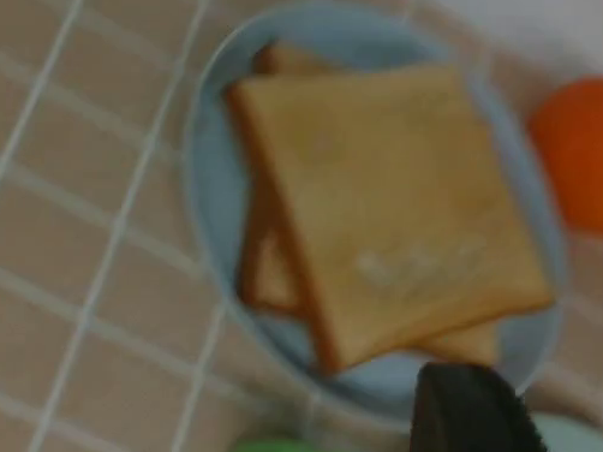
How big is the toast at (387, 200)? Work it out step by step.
Actual span: about 12.4 cm
Edge pixels: (348, 73), (429, 336)
Apparent span = sqrt((429 - 348)^2 + (336 - 73)^2) = 275 px
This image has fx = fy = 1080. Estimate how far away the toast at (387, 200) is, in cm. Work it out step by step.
Distance from the camera = focal length * actual span / apparent span = 1080 * 12.4 / 275 = 48.7 cm
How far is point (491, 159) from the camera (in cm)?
52.3
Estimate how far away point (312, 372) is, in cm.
43.9
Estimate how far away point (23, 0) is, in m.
0.446
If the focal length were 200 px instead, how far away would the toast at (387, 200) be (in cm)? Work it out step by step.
Distance from the camera = focal length * actual span / apparent span = 200 * 12.4 / 275 = 9.0 cm
